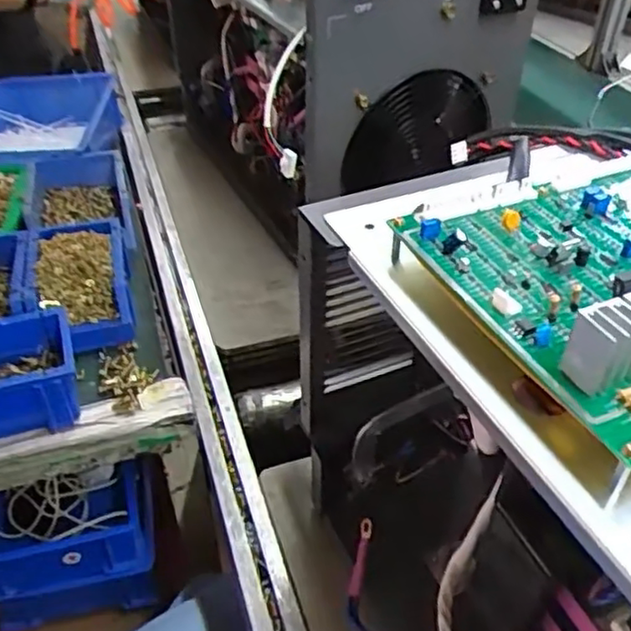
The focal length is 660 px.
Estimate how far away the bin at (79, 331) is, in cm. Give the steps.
Opposite edges: (78, 223), (78, 354)
Actual size: about 14.5 cm
Size in the image = 354 - 223 = 131 px
Depth = focal length * actual size / size in the image = 660 * 14.5 / 131 = 73.1 cm
